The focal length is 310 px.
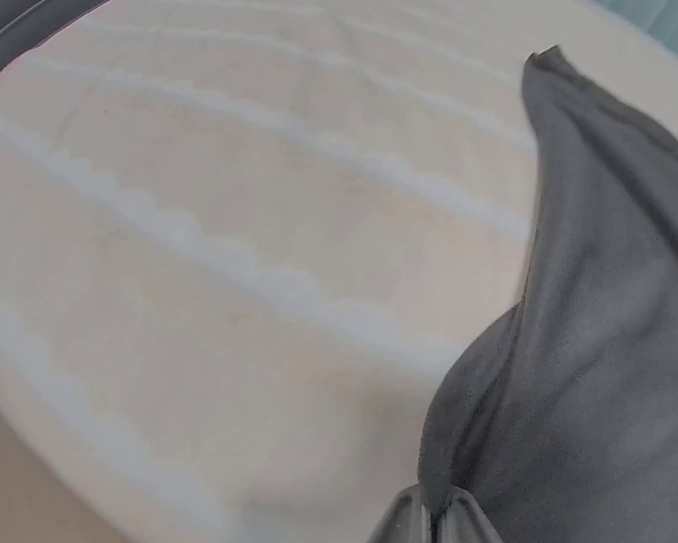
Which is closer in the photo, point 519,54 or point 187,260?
point 187,260

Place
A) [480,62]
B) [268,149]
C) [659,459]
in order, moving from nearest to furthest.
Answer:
1. [659,459]
2. [268,149]
3. [480,62]

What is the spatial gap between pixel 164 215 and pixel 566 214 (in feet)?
0.576

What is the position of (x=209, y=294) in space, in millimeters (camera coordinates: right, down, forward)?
(-47, 7, 115)

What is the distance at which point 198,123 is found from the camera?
6.51 inches

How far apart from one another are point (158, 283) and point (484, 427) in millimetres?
126

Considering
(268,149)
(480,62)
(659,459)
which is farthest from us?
(480,62)

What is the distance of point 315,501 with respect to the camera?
80 mm

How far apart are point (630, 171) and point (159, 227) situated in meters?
0.250

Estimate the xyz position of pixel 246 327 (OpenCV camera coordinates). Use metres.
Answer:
(-0.032, 0.018, 0.108)

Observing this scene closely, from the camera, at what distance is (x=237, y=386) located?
99mm

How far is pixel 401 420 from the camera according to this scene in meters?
0.090

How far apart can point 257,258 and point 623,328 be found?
0.149 m

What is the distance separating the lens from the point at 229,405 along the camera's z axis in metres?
0.096

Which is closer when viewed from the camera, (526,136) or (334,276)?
(334,276)

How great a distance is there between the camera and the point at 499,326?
103 millimetres

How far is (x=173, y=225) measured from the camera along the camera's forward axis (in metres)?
0.131

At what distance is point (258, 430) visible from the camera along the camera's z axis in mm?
91

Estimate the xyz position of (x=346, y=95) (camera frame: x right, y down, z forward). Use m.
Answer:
(0.000, -0.102, 0.178)

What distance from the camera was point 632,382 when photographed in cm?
8.1

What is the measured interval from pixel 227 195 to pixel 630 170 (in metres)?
0.221

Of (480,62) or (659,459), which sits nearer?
(659,459)

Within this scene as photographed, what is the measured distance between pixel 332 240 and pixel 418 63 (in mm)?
168
